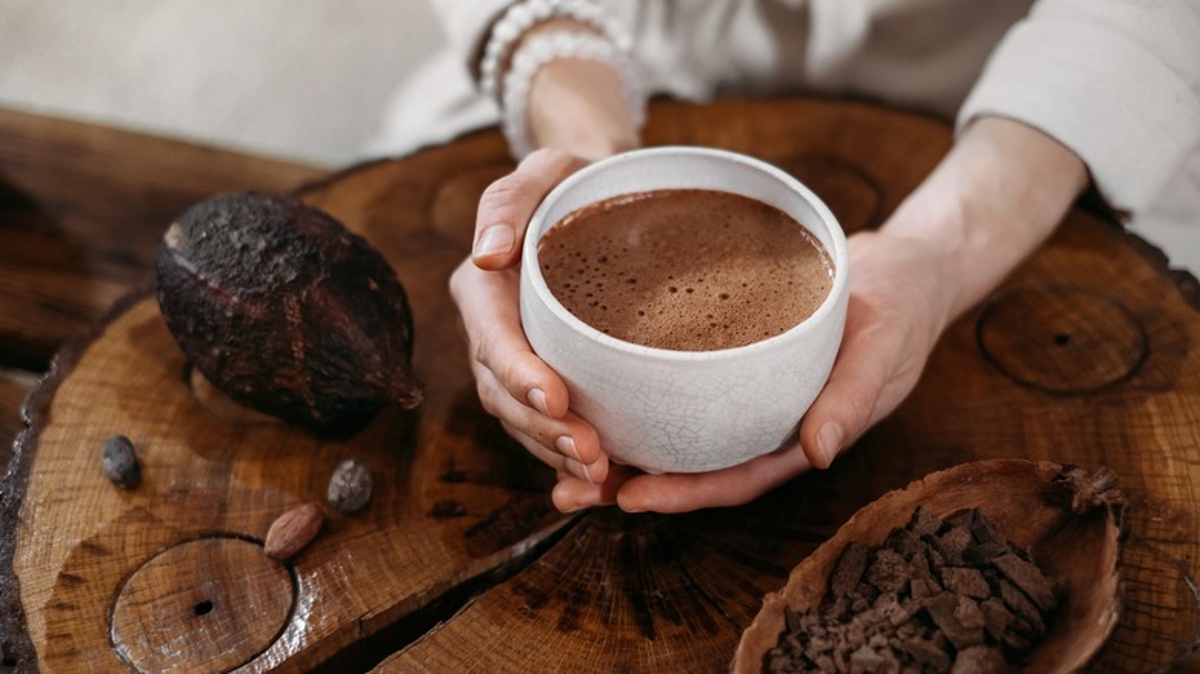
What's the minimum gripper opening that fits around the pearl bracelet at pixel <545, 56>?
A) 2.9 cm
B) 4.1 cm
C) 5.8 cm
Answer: C
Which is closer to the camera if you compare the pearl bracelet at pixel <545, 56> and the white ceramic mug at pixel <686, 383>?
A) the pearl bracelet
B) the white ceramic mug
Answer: B
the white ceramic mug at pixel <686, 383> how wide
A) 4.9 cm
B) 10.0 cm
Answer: B
